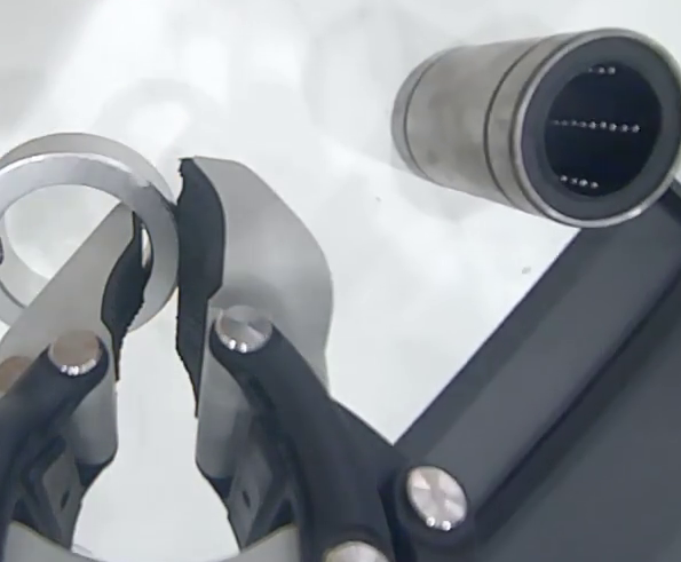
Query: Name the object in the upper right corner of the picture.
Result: a steel linear bearing
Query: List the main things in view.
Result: metal ring, linear bearing, gripper jaws
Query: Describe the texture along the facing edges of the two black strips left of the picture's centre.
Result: The edges are rough and jagged, with small uneven teeth.
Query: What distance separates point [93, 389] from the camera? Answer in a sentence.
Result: I'd estimate 7.7 centimeters.
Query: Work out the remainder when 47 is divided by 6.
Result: 5
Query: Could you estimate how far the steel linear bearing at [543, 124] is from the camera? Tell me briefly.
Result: Approximately 15.1 centimeters.
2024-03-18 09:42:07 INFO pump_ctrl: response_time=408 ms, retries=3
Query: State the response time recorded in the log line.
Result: 408 ms
